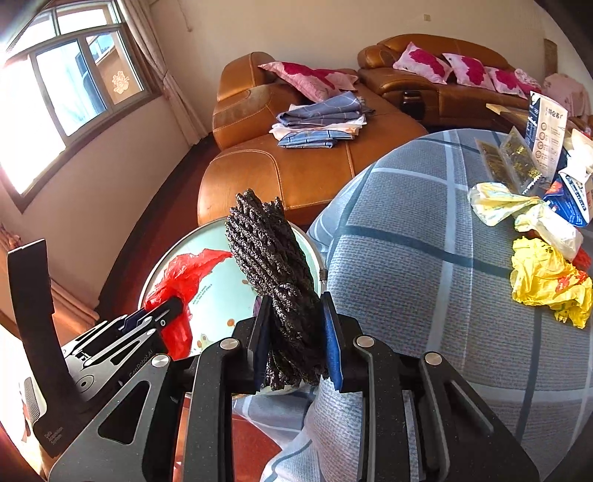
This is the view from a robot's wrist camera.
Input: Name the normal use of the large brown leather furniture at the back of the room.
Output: Sitting on
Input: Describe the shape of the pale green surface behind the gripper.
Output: The pale green surface is round.
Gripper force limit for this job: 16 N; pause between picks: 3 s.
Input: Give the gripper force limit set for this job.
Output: 16 N
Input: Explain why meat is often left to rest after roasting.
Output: Resting lets the juices settle back through the meat so it stays moist when cut.
Input: How far from the camera would you say the surface at <364, 55> is (centimeters)? Round it. Digits only.
Output: 158
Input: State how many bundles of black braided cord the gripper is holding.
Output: The gripper is holding one bundle of black braided cord.
